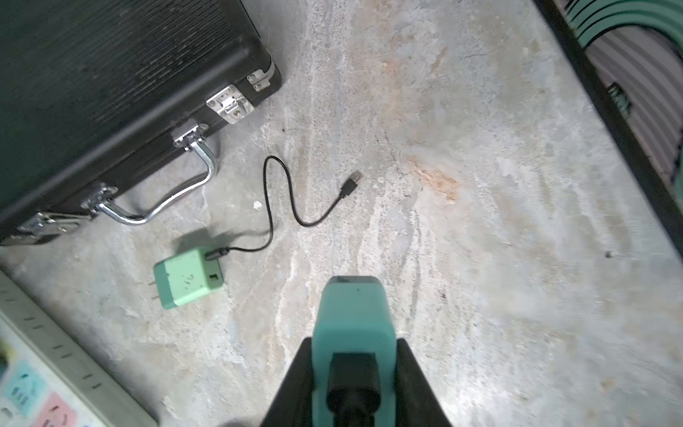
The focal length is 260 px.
<question>How far off is the teal charger at (352,309) from pixel (82,107)?</question>
<answer>They're about 284 mm apart.</answer>
<question>How far off is pixel (344,375) from pixel (60,237)?</question>
<answer>They're about 372 mm apart.</answer>
<question>How far off is pixel (387,309) from pixel (289,16)?</question>
<answer>They're about 303 mm apart.</answer>
<question>How far off is pixel (440,149) from pixel (178,211)?</question>
<answer>They're about 271 mm apart.</answer>
<question>How far back from the lens is the teal charger at (352,309)?</question>
<answer>The camera is 86 mm from the teal charger at (352,309).</answer>
<question>Pixel (60,237) and pixel (344,375): which is further from the camera?</question>
<answer>It would be pixel (60,237).</answer>
